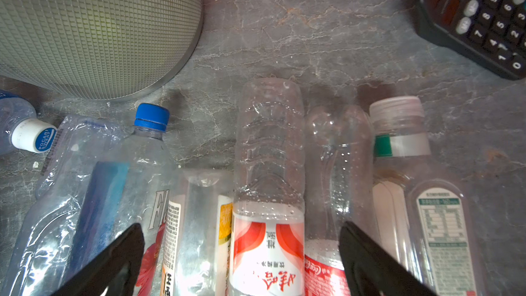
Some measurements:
If a curtain were drawn across the photo starting from the left edge, would the white-capped bottle at pixel [421, 206] be hidden before the centre is?
no
Suppose the planner mirrors the frame horizontally. Which side, right or left, holds the white-capped bottle at pixel [421, 206]?
left
